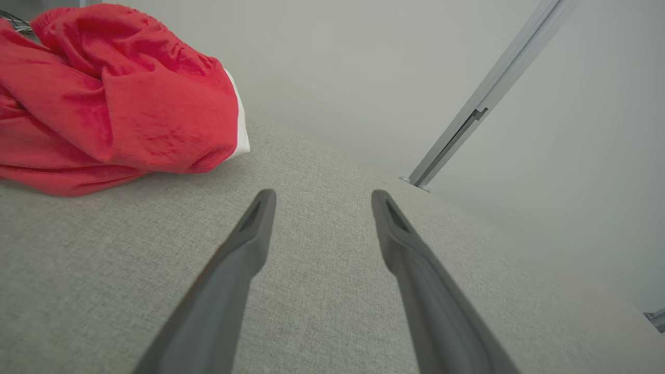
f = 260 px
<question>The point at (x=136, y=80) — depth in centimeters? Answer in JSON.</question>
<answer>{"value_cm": 17.5}</answer>
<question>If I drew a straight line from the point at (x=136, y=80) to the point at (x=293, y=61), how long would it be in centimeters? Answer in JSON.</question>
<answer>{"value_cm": 52.0}</answer>
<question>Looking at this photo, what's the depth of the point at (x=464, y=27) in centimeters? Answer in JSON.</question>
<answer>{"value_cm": 54.2}</answer>
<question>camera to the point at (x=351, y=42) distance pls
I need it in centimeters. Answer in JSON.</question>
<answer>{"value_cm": 59.4}</answer>
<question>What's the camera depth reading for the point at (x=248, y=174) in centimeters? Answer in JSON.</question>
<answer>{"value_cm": 27.5}</answer>
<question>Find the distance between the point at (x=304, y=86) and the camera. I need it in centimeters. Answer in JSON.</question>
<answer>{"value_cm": 66.7}</answer>
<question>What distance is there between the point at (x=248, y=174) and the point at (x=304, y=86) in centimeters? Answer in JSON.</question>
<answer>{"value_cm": 46.0}</answer>
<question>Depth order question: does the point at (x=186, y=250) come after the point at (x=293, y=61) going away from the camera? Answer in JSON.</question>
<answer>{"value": false}</answer>
